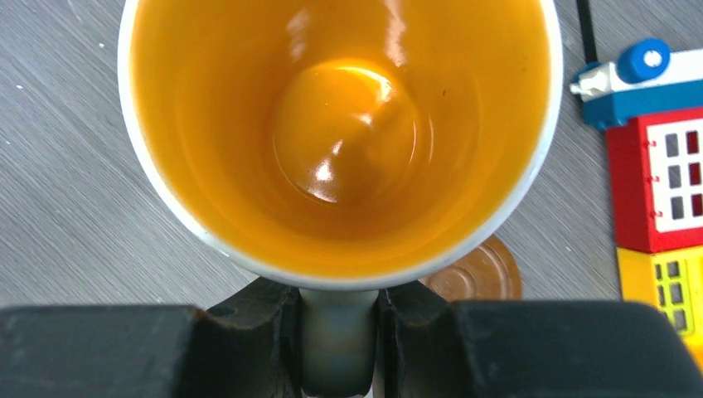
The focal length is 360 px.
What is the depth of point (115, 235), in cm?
28.4
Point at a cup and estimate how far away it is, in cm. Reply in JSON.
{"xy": [340, 122], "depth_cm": 15.6}
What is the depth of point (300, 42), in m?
0.133
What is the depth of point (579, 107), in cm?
28.7
